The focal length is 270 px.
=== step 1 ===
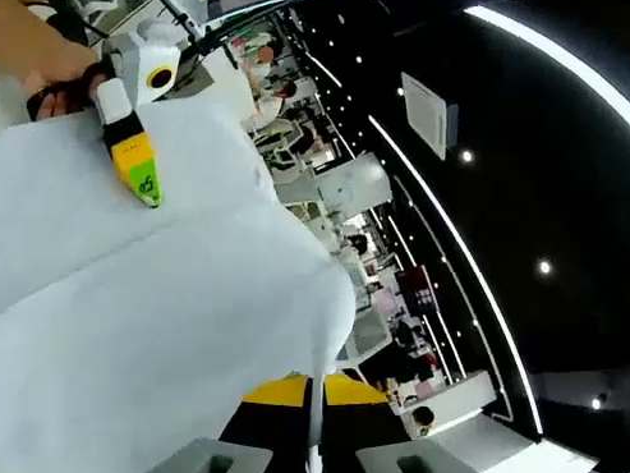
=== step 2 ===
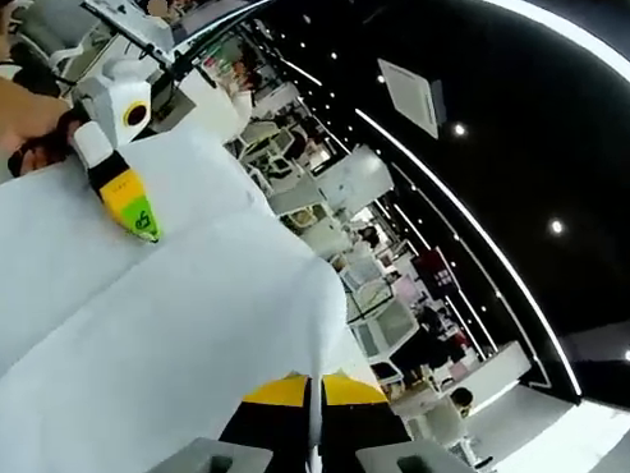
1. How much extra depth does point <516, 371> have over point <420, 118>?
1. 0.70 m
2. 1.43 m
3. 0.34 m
1
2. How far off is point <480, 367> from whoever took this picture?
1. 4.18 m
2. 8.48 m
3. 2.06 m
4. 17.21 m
1
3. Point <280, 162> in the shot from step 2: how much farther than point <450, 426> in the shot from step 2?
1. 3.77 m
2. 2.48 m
2
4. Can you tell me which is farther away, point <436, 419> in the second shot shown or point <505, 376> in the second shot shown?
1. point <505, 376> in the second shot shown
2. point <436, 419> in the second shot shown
1
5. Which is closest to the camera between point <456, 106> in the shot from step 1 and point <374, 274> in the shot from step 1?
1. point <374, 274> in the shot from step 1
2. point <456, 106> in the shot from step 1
2
